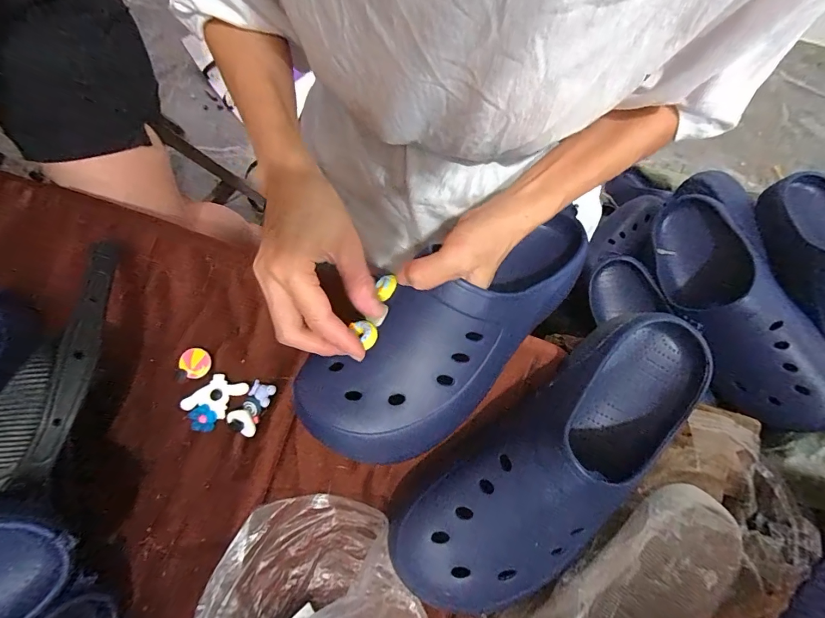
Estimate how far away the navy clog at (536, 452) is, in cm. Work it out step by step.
Endpoints: (408, 589), (709, 347)
Real span ≈ 29.8 cm
Span in the image = √((709 - 408)² + (589 - 347)²) = 386 px
Focal length ≈ 400 px
Distance = focal length × real span / span in the image = 400 × 29.8 / 386 = 30.9 cm
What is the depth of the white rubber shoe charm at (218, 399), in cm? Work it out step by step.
Endpoints: (194, 430), (245, 382)
Real span ≈ 6.4 cm
Span in the image = √((245 - 194)² + (430 - 382)²) = 70 px
Distance = focal length × real span / span in the image = 400 × 6.4 / 70 = 36.6 cm
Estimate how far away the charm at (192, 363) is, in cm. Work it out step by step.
Endpoints: (177, 363), (212, 363)
Real span ≈ 3.2 cm
Span in the image = 212 - 177 = 35 px
Distance = focal length × real span / span in the image = 400 × 3.2 / 35 = 36.6 cm
